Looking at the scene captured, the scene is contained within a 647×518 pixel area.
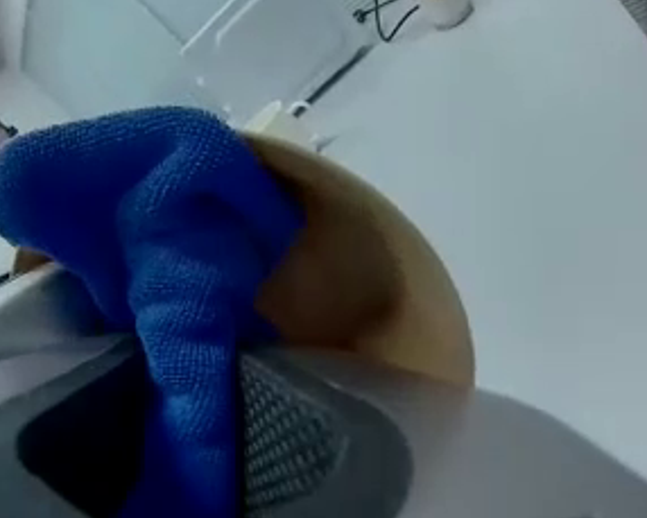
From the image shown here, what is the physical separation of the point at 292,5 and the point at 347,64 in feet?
0.505

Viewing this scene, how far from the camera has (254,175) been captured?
0.094 m

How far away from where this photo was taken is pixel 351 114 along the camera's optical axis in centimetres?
49.8

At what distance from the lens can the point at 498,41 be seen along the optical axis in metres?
0.358

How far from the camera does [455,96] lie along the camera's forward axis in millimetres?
362

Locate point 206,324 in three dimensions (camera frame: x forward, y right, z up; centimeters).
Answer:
(8.8, -2.9, -1.8)

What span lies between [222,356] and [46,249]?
57mm

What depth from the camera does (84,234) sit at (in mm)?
79

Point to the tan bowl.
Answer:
(374, 268)

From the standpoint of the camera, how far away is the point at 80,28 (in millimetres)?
1513

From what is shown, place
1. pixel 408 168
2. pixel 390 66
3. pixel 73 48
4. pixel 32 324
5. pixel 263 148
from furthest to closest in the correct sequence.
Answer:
1. pixel 73 48
2. pixel 390 66
3. pixel 408 168
4. pixel 263 148
5. pixel 32 324

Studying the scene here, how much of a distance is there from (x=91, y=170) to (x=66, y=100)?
3.395m

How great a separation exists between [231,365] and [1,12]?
345.2 centimetres

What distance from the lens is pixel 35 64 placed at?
192.4cm

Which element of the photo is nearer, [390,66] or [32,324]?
[32,324]

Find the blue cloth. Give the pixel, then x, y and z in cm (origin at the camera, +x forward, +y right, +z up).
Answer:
[164, 236], at (8.5, -4.2, 0.5)

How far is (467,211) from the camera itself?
0.278 m

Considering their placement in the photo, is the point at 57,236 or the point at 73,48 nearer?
the point at 57,236

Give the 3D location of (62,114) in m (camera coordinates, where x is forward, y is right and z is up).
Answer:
(2.430, -2.467, 1.318)
